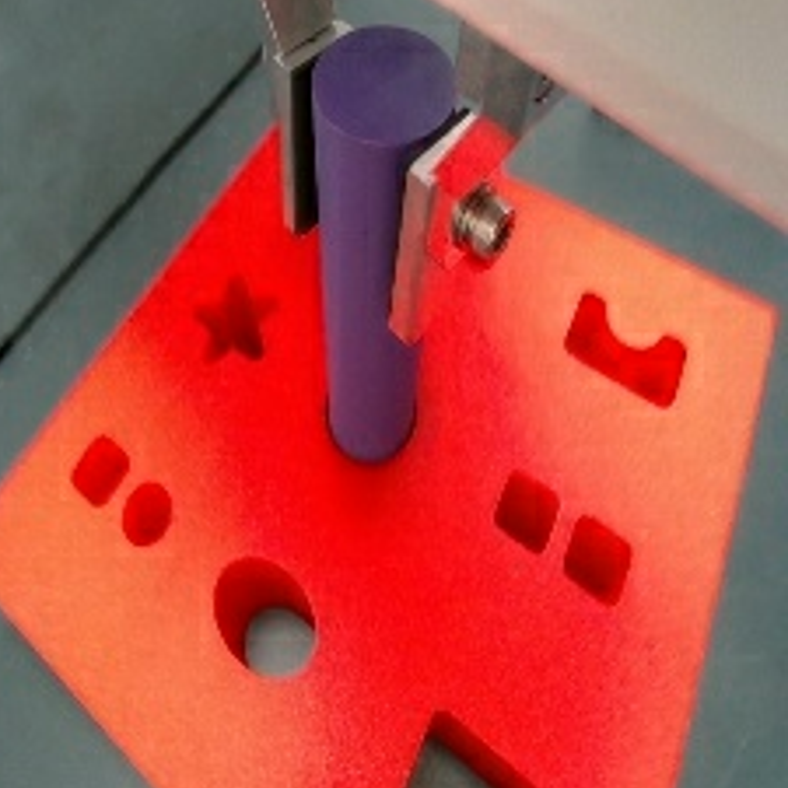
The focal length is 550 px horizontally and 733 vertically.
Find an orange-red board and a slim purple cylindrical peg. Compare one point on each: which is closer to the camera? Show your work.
Orange-red board: at (530, 590), depth ≈ 18.0 cm
Slim purple cylindrical peg: at (383, 96), depth ≈ 11.8 cm
Comparison: 11.8 < 18.0
Closer to the camera: slim purple cylindrical peg
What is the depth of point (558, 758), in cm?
16.0
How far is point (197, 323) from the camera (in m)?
0.233
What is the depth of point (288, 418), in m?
0.212
